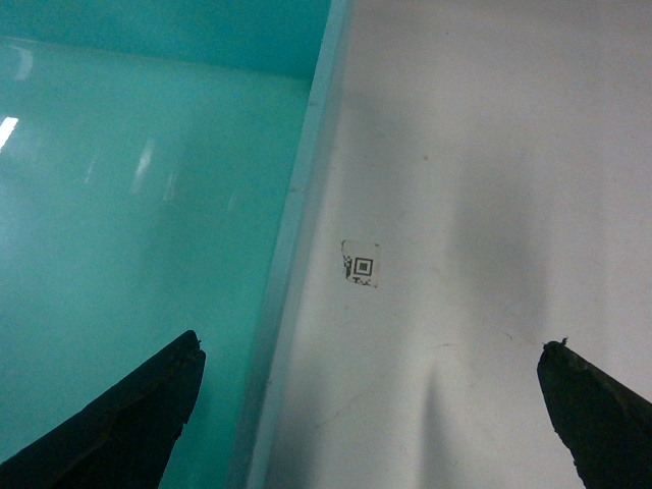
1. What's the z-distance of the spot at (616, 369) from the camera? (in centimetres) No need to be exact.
17 cm
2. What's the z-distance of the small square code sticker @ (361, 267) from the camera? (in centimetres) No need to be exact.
18 cm
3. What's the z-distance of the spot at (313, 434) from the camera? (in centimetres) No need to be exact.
16 cm
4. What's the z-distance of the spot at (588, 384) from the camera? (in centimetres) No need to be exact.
8 cm
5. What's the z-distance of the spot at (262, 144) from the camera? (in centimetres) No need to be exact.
20 cm
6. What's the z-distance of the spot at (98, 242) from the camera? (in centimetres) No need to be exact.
18 cm
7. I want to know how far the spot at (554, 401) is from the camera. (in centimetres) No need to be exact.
9 cm
